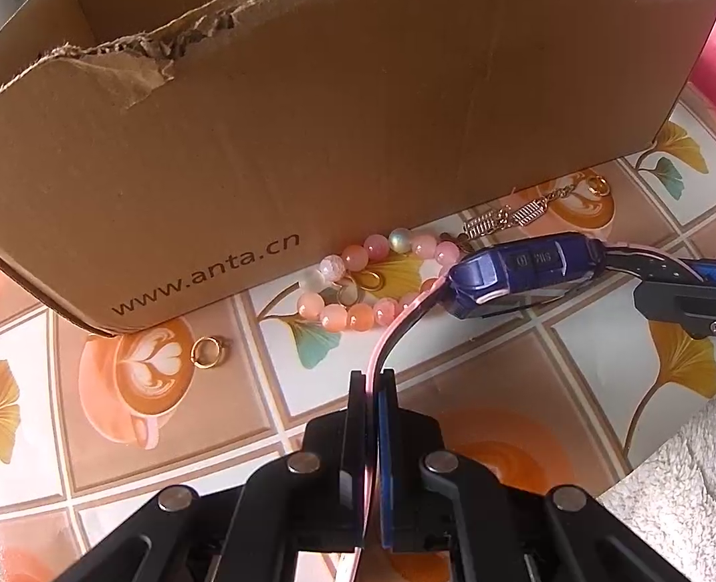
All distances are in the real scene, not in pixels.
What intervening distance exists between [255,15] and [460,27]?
52 millimetres

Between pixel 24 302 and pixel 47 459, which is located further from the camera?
pixel 24 302

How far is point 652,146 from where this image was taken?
0.183 meters

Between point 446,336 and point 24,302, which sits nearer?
point 446,336

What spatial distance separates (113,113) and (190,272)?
7.0cm

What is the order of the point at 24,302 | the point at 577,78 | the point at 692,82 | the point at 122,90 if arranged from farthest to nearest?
the point at 692,82 → the point at 24,302 → the point at 577,78 → the point at 122,90

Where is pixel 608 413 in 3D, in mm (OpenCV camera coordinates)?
(90, 45, 124)

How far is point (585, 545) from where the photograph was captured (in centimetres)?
5.3

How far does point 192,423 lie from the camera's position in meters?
0.136

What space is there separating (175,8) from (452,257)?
0.256m

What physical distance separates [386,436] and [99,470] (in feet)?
0.400

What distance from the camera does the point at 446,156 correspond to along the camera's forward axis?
0.436 feet

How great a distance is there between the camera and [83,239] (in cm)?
10.1

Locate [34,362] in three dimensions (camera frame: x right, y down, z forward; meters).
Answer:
(-0.157, 0.035, 0.151)

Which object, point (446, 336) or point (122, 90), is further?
point (446, 336)

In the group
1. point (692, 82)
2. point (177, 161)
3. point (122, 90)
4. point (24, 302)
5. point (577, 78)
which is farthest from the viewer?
point (692, 82)

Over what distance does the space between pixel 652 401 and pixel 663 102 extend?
0.143 meters

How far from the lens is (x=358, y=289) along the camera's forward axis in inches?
6.14

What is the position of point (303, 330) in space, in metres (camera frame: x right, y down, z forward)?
(-0.020, 0.014, 0.150)

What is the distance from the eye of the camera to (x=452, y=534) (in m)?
0.065

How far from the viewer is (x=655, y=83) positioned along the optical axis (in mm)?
130

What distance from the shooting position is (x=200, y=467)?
0.129m

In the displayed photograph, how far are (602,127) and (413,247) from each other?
0.102 m
